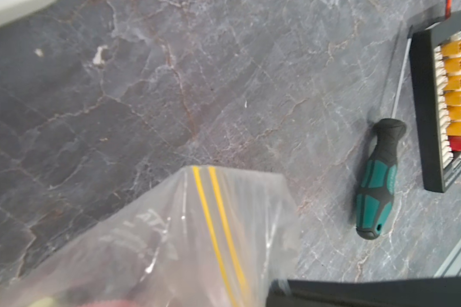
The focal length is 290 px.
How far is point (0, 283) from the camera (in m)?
0.109
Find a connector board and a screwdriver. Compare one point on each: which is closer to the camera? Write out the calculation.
Connector board: at (439, 45), depth: about 24.7 cm
Screwdriver: at (375, 194), depth: about 21.4 cm
Compare the depths: 21.4 < 24.7
Closer to the camera: screwdriver
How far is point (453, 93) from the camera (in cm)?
26.3
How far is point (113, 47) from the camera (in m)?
0.120
